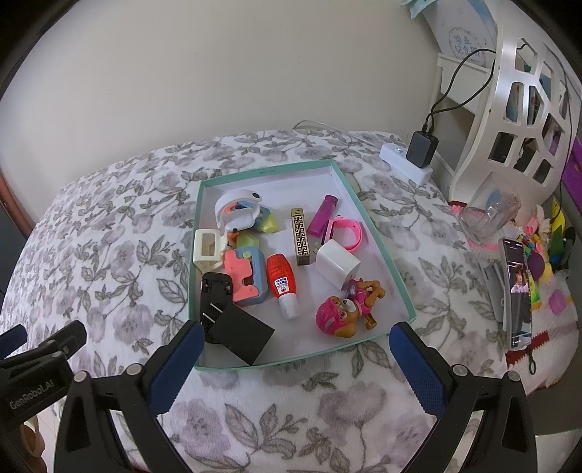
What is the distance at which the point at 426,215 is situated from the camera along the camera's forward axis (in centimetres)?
32.8

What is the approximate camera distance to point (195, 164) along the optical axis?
1.402 feet

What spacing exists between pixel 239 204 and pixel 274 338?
0.647 ft

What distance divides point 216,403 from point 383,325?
19.8cm

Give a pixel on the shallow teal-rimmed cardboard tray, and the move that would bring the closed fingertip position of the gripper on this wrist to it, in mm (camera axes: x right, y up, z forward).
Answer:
(386,251), offset (107, 43, 122)

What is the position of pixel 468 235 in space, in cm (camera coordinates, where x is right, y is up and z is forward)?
(30.6, 3.6, 30.7)

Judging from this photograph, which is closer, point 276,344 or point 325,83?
point 276,344

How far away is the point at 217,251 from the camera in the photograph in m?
0.26

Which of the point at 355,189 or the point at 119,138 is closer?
the point at 355,189

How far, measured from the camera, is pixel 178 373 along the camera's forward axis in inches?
2.96

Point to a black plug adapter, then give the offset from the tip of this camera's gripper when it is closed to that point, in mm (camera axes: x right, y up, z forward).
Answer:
[242, 338], offset (-49, -38, 61)

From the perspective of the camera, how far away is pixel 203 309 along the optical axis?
0.688 feet

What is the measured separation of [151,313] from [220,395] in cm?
14.0

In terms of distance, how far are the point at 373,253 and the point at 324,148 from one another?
0.940 feet

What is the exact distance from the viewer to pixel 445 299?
241 millimetres

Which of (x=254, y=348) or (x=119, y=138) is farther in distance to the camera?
(x=119, y=138)

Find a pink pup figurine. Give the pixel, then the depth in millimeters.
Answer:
(346, 309), 207 millimeters

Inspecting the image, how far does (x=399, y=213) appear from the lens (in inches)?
12.98

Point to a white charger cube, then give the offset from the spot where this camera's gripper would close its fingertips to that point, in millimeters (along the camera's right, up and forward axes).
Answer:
[337, 264], offset (42, 29, 99)

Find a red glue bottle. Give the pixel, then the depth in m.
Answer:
[282, 282], 0.239 m

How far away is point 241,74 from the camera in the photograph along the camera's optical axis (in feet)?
1.32

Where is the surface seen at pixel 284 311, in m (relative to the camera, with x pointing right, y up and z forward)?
(-0.011, -0.058, 0.232)
